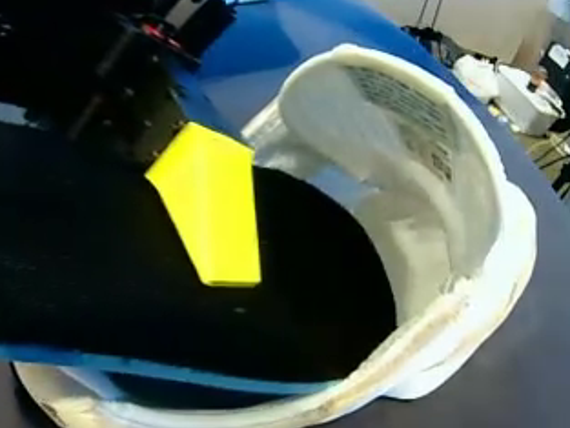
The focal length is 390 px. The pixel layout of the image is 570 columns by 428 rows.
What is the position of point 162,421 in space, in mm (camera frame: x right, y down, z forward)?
(-31, 52, 84)

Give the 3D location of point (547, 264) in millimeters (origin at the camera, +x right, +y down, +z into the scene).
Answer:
(219, 28, 267)

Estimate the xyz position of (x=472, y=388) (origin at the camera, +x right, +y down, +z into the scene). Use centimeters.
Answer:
(11.5, 9.7, 19.3)

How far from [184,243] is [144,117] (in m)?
0.044

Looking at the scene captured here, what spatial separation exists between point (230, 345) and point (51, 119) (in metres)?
0.119

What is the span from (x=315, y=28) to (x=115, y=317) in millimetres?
482

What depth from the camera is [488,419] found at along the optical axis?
18.1 cm

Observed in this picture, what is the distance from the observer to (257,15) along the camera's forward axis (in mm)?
470

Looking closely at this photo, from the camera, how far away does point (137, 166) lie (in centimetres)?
9.7

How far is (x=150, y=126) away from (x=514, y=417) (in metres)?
0.245

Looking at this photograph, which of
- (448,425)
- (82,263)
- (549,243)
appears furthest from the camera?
(549,243)

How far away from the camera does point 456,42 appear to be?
2198 millimetres

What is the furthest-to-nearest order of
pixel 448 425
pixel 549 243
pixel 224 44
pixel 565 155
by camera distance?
1. pixel 565 155
2. pixel 224 44
3. pixel 549 243
4. pixel 448 425

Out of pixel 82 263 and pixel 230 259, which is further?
pixel 230 259

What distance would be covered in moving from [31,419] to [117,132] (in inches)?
6.05

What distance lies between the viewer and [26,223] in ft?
0.200

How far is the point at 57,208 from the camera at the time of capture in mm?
69

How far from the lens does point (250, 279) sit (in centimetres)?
9.4

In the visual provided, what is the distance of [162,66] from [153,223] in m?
0.055

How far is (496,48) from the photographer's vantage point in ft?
7.303

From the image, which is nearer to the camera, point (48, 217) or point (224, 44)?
point (48, 217)

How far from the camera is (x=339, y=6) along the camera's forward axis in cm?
53.6

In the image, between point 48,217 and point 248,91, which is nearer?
point 48,217
